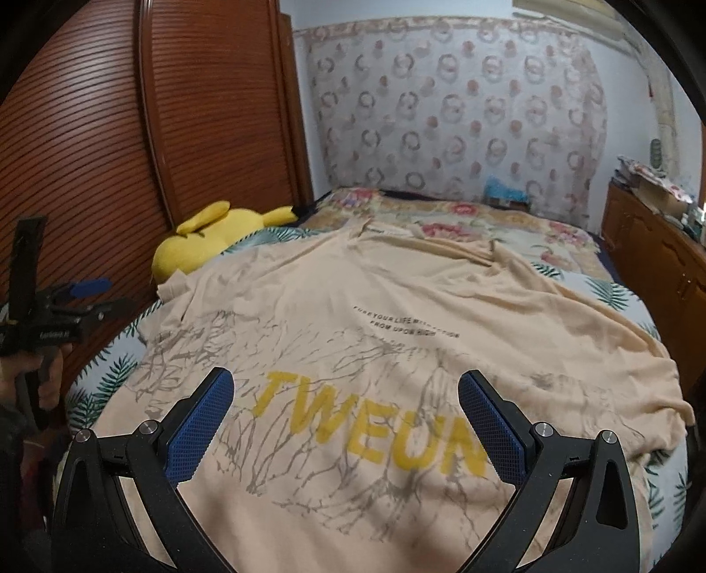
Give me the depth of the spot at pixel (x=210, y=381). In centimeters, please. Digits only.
9
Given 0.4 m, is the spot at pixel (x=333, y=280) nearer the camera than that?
Yes
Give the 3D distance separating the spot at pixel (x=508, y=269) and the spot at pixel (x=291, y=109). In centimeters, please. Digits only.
127
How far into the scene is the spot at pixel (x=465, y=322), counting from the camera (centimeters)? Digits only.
23
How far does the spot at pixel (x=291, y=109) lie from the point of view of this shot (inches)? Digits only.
43
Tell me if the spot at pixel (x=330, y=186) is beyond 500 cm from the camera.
No
